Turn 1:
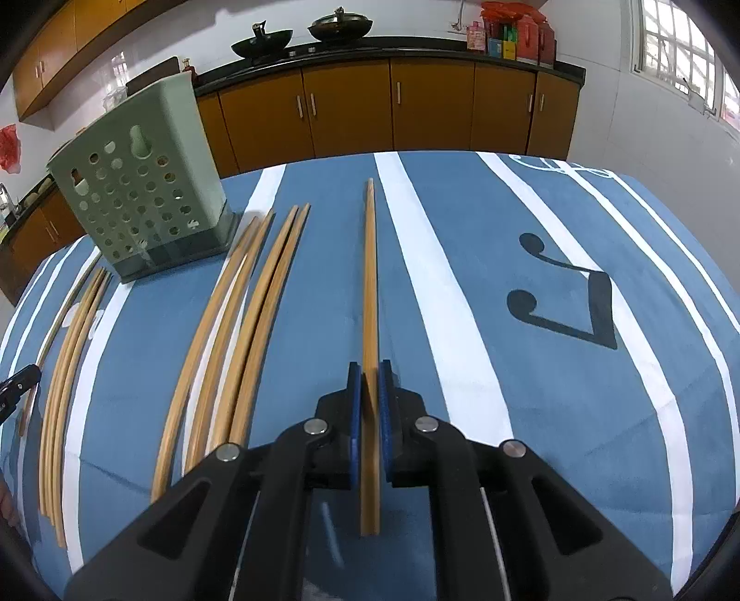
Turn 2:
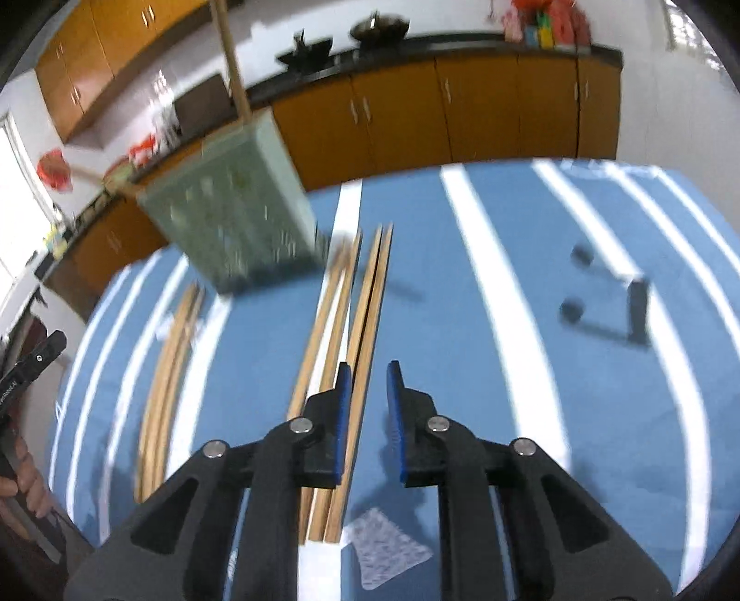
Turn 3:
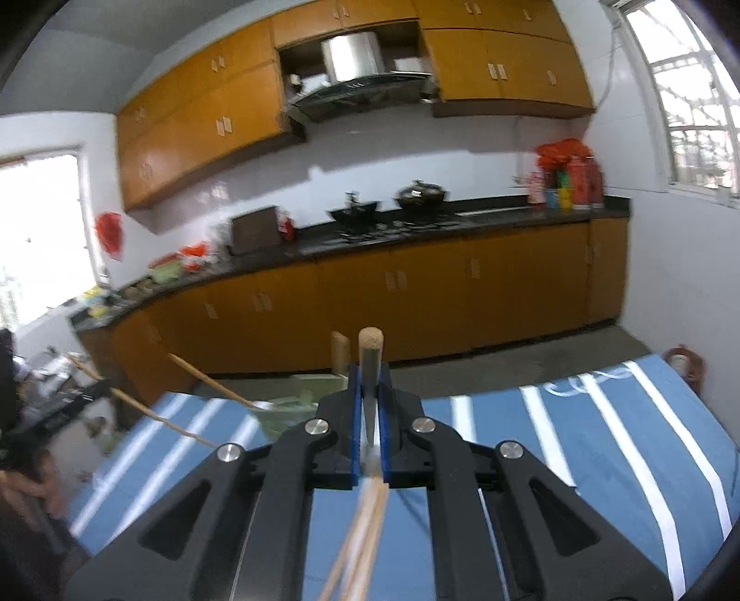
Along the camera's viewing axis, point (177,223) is 2007 mm out.
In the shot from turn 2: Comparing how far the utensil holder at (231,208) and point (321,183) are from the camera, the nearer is the utensil holder at (231,208).
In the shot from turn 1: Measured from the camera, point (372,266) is 173 mm away.
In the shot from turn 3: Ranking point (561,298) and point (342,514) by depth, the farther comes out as point (561,298).
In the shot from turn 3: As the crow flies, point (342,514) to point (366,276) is 1221 mm.
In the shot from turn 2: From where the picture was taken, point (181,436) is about 182 mm away.
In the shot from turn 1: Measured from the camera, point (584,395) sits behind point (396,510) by 21 mm.
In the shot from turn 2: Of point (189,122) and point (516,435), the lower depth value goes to point (516,435).
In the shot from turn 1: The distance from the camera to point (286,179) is 274 mm.
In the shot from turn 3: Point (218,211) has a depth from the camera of 1944 mm.
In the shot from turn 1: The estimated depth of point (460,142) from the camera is 1241 mm.
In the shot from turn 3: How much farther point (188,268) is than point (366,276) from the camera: 464 mm.
